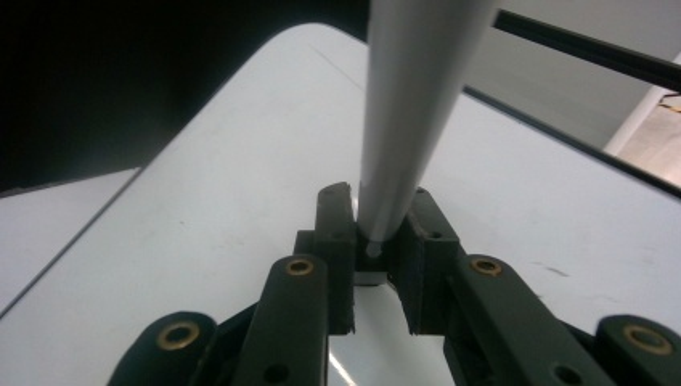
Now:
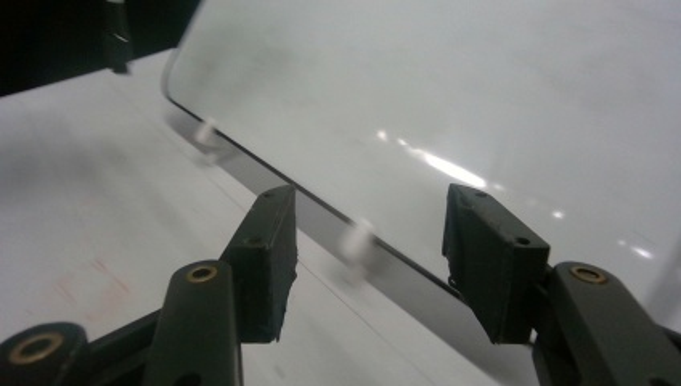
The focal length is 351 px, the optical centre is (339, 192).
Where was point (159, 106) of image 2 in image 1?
out of view
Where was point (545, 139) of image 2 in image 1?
out of view
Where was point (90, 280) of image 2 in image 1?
out of view
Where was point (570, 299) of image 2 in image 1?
on the gripper
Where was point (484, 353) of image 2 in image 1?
out of view
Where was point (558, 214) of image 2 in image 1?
out of view
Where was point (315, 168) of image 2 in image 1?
out of view
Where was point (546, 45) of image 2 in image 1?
out of view
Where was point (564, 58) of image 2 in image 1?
out of view
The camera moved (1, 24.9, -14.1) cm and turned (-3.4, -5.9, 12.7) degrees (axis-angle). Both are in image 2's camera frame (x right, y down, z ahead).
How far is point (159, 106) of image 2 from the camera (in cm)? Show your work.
In image 1: out of view, so can't triangulate
Depth by eye: about 38.4 cm
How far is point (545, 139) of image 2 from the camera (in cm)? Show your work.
In image 1: out of view, so can't triangulate
Depth by eye: about 15.4 cm
